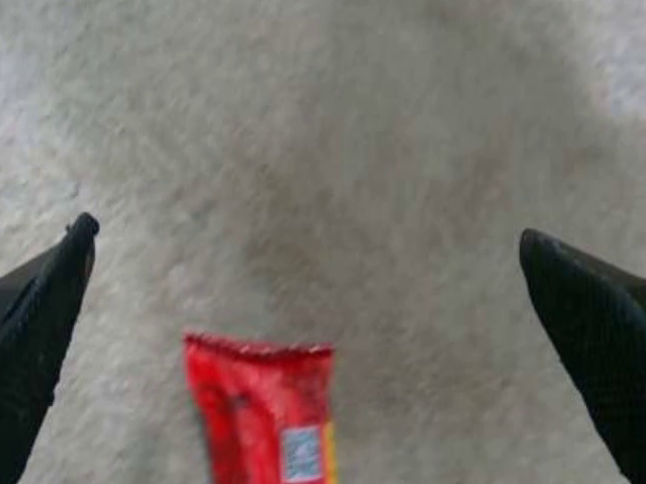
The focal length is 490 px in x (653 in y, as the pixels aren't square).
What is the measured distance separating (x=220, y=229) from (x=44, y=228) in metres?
0.07

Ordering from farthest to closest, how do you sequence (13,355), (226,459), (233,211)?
(233,211) → (226,459) → (13,355)

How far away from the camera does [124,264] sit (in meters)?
0.18

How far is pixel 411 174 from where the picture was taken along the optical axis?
0.25 metres

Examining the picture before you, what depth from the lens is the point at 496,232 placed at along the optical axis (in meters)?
0.25

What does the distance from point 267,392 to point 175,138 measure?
101mm

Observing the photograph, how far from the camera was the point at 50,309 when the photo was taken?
93 millimetres

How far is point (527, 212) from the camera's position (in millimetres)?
258

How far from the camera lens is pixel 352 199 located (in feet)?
0.76

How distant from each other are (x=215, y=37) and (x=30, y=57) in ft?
0.28

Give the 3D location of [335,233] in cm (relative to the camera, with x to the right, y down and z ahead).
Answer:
(0.5, -0.3, 21.9)

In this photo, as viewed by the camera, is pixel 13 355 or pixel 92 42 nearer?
pixel 13 355

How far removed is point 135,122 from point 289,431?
0.409ft

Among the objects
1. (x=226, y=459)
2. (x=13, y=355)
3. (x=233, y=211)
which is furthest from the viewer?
(x=233, y=211)

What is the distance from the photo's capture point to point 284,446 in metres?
0.16

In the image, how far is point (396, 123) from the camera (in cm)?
25.8

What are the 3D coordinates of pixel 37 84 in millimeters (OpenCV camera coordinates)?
(-126, -53, 207)

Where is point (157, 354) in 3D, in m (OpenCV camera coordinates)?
(-0.061, 0.031, 0.175)

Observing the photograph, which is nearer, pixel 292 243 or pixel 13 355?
pixel 13 355

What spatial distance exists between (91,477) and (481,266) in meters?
0.18

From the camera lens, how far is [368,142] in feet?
0.81

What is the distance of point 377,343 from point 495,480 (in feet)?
0.19
